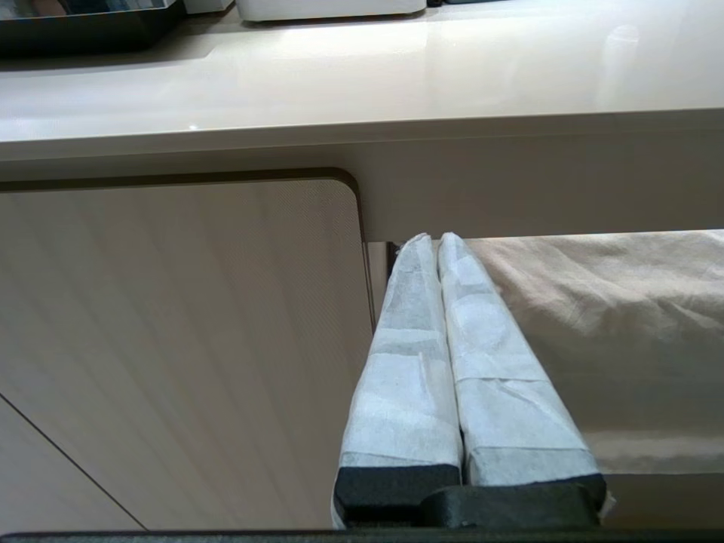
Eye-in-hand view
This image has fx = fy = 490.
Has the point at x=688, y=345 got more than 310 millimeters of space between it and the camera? Yes
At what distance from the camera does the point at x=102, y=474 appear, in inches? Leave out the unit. 26.9
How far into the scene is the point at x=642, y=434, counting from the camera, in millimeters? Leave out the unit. 641
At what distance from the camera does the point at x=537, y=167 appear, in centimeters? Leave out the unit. 33.6
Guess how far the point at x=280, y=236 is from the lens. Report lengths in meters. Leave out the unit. 0.376
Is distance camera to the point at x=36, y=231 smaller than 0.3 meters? No
